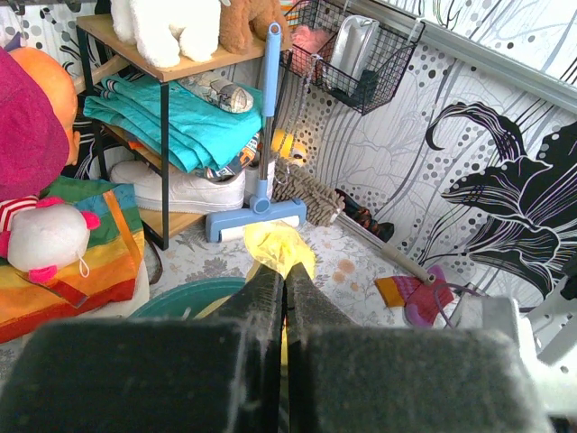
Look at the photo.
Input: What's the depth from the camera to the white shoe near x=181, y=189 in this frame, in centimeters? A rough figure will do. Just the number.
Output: 71
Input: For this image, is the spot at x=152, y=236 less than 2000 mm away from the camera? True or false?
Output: True.
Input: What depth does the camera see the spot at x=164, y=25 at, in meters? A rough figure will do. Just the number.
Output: 0.46
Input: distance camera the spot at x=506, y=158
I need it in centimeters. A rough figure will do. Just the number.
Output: 68
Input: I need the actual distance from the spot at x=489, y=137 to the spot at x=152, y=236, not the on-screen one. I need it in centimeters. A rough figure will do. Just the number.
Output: 70
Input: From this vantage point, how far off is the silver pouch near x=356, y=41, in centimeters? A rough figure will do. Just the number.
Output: 62
